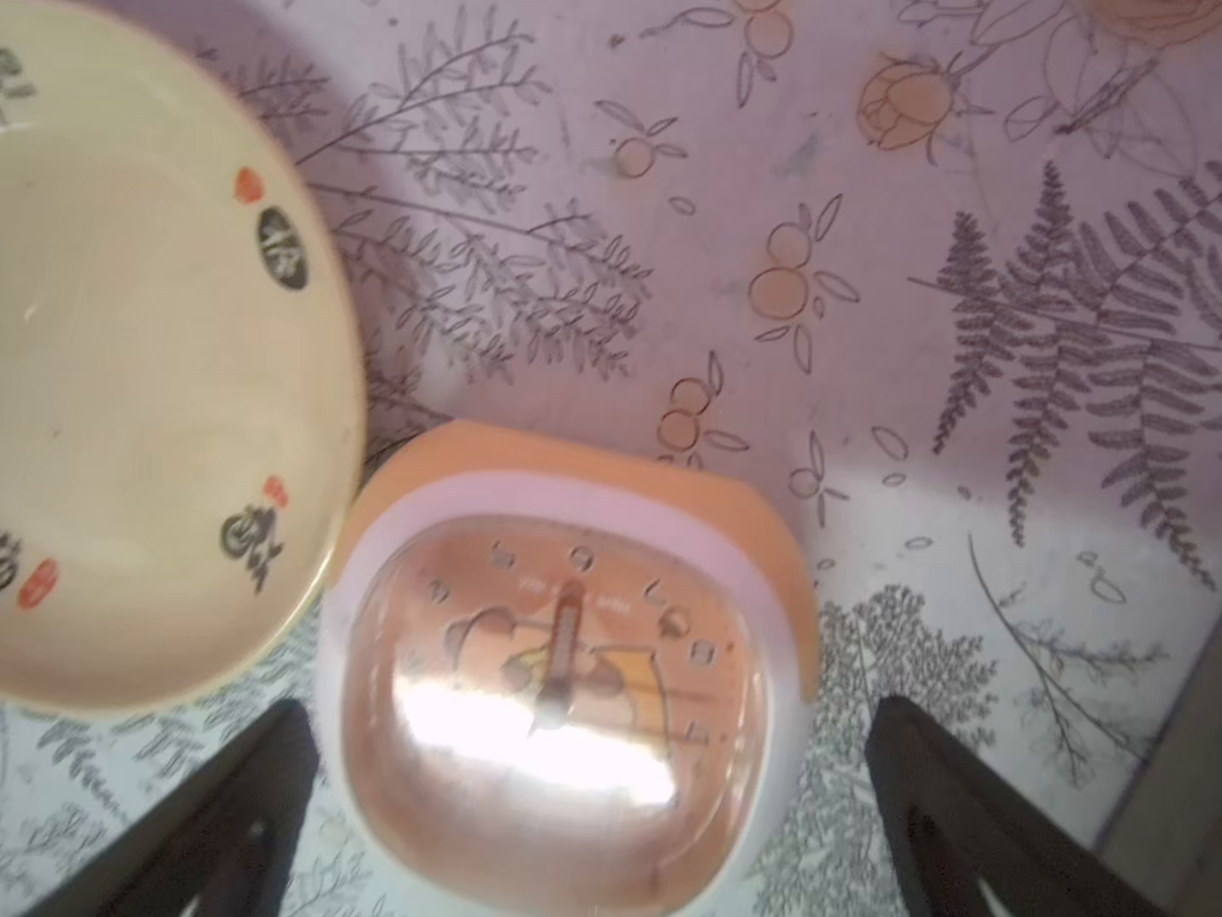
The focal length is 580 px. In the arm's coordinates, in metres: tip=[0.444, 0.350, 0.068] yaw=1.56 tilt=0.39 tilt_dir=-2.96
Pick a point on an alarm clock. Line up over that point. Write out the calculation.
Alarm clock: pixel (569, 645)
Spot straight below the gripper: (602, 672)
Error right in the picture ~ -0.007 m
Error up in the picture ~ 0.005 m
Picture right, in the arm's axes = (cos(yaw), sin(yaw)) = (cos(1.56), sin(1.56)) = (0.011, 1.000)
Picture up, in the arm's axes = (-sin(yaw), cos(yaw)) = (-1.000, 0.011)
Move = error right * picture right + error up * picture up = -0.007 * (0.011, 1.000) + 0.005 * (-1.000, 0.011) = (-0.005, -0.007) m
Goal = tip + move = (0.444, 0.350) + (-0.005, -0.007) = (0.439, 0.343) m
Distance to move = sqrt((-0.005)**2 + (-0.007)**2) = 0.009 m
Lined up to begin with (within 0.02 m)? 0.009 < 0.02, so yes
